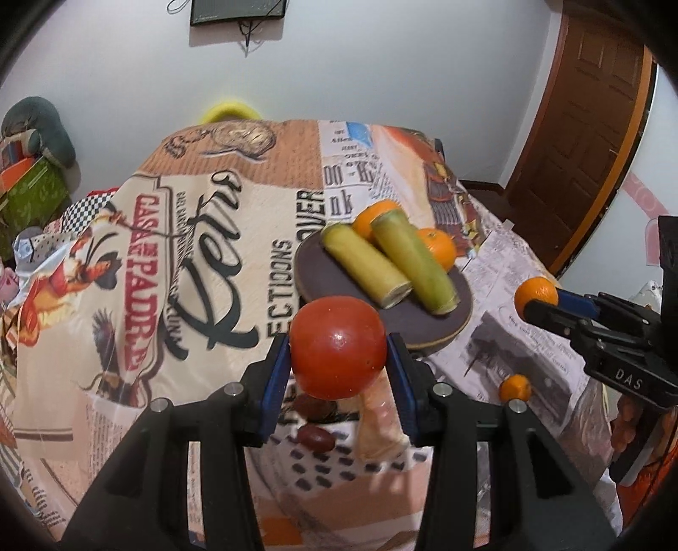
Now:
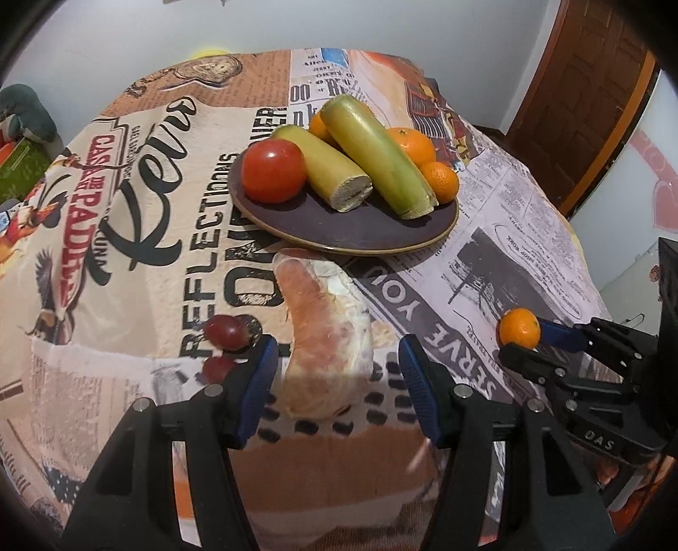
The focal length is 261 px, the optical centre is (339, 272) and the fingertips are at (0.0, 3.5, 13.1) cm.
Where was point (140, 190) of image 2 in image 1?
[204, 272]
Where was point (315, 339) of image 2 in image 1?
[379, 409]
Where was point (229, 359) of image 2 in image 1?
[316, 426]
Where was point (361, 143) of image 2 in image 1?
[405, 254]
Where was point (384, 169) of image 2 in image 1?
[422, 277]
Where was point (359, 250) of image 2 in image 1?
[405, 344]
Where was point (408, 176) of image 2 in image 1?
[440, 282]
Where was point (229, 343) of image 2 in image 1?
[315, 415]
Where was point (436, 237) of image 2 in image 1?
[458, 328]
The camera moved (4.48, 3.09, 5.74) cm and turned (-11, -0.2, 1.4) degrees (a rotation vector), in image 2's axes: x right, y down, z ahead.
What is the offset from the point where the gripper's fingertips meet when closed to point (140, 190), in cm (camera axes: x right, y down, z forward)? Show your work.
Match in image 1: (204, 272)
Lens distortion: too large to triangulate
Estimated depth: about 17.8 cm
Right of the camera: about -18.2 cm
Down from the camera: about -7.5 cm
Offset = (right, down, depth) - fingertips = (-18.2, -7.5, 17.8) - (0.0, 3.5, 13.1) = (-18.2, -11.0, 4.7) cm
If I closed now, would that point be between the fingertips? no
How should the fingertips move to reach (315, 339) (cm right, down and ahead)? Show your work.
Match in image 1: (379, 409)
Lens distortion: too large to triangulate
Estimated depth: about 13.1 cm
Right of the camera = (x - centre x) * depth / focal length = (315 - 339) * 13.1 / 261 = -1.2 cm
Down from the camera = (y - centre y) * depth / focal length = (339 - 272) * 13.1 / 261 = 3.4 cm
Offset = (right, down, depth) - fingertips = (-1.2, 3.4, 13.1) - (0.0, 3.5, 13.1) = (-1.2, -0.1, 0.0) cm
If I closed now, would that point be between the fingertips? yes
